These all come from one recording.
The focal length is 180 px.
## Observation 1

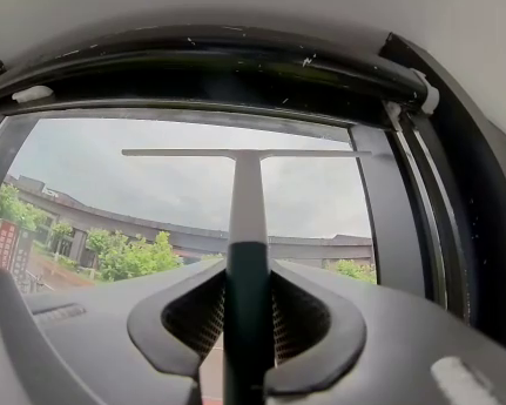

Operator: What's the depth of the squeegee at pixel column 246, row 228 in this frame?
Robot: 10.1 centimeters
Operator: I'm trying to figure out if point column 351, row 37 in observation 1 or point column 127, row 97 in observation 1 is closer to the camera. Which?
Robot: Point column 127, row 97 in observation 1
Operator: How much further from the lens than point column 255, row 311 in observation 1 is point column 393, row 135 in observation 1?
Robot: 5.2 centimeters
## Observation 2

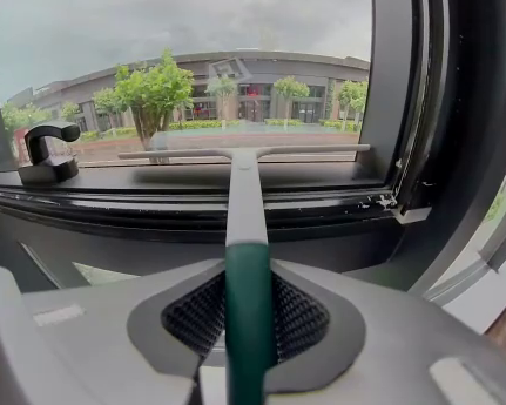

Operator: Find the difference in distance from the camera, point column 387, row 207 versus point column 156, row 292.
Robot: 6.9 centimeters
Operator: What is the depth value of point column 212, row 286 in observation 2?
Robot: 8.7 centimeters
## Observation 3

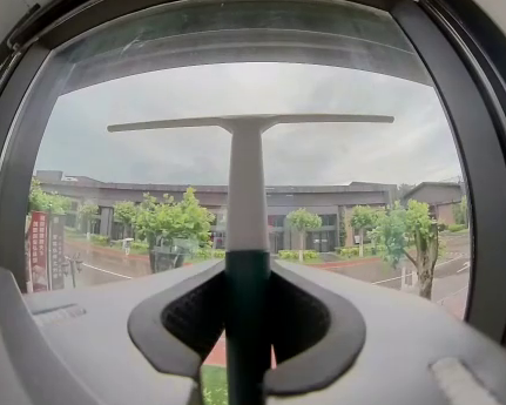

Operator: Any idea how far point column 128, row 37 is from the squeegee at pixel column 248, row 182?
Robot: 34.5 centimeters
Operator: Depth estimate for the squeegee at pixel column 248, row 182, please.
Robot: 10.2 centimeters
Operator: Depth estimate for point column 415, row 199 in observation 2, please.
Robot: 12.5 centimeters
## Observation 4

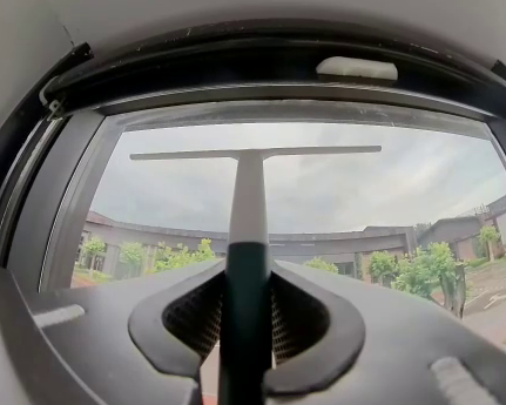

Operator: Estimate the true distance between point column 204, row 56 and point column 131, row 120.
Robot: 19.0 centimeters
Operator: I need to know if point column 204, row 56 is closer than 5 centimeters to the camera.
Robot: No
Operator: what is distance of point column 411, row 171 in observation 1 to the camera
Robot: 12.0 centimeters
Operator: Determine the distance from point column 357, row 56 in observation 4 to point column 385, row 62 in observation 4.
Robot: 2.9 centimeters
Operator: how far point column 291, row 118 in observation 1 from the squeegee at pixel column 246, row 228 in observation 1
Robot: 16.3 centimeters
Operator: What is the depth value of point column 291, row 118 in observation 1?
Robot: 20.2 centimeters
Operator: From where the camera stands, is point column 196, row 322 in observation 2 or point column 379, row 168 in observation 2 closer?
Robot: Point column 196, row 322 in observation 2
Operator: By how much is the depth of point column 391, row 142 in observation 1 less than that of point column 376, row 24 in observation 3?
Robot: 2.4 centimeters
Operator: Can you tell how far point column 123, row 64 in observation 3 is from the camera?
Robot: 19.0 centimeters
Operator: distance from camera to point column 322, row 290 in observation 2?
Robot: 7.0 centimeters
